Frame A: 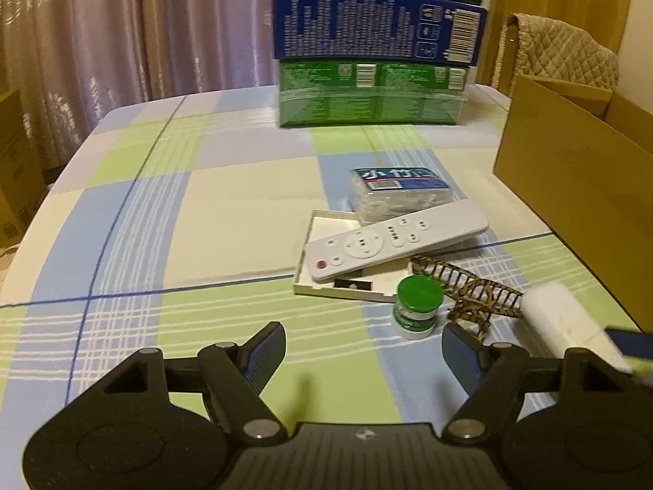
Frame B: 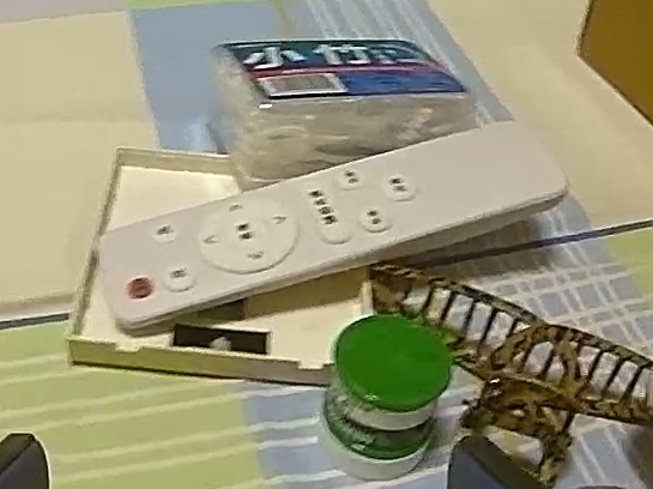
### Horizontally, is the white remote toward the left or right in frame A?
right

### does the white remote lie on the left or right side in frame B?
right

